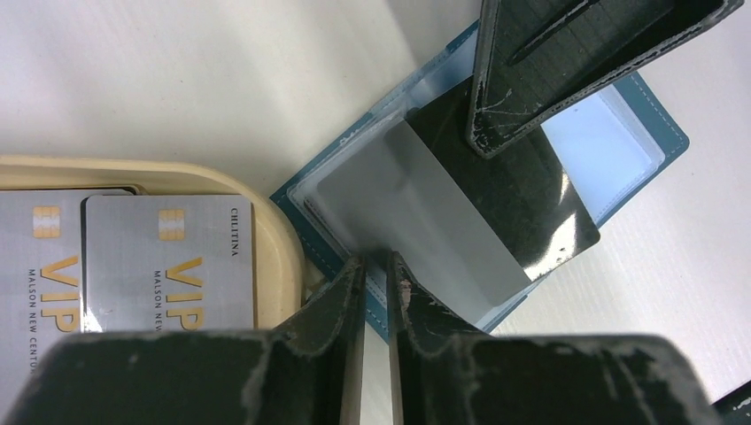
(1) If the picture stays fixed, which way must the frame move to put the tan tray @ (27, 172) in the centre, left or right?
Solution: Left.
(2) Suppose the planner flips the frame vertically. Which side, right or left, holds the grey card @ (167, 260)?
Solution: Left.
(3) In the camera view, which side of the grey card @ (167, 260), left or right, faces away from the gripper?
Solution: Left.
